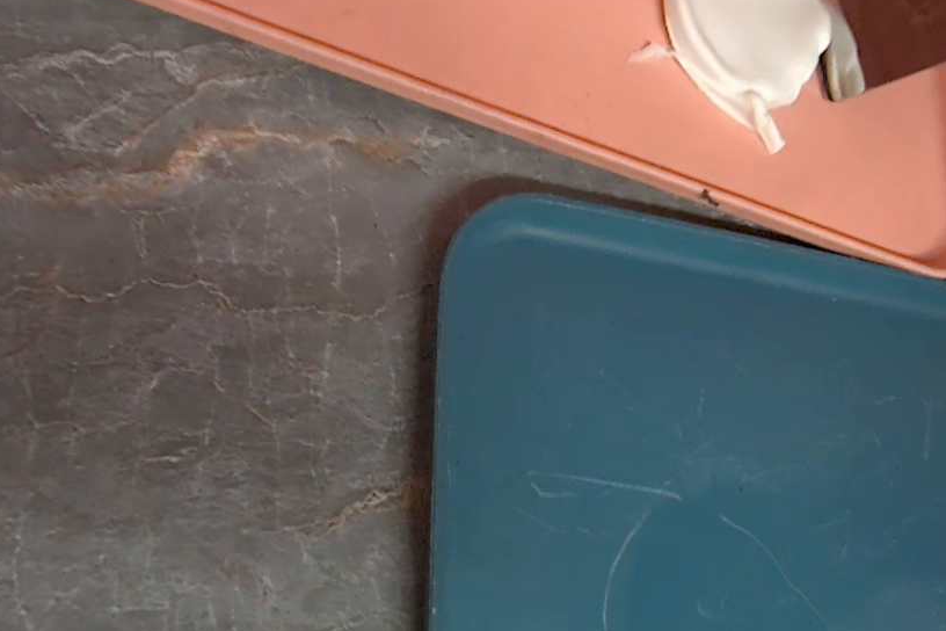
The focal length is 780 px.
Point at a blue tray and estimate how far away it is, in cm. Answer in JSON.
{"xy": [780, 464], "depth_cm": 25.7}
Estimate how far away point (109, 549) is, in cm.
19.4
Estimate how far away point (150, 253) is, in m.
0.217
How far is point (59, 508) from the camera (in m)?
0.193
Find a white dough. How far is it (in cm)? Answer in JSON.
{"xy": [742, 9], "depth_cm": 31.2}
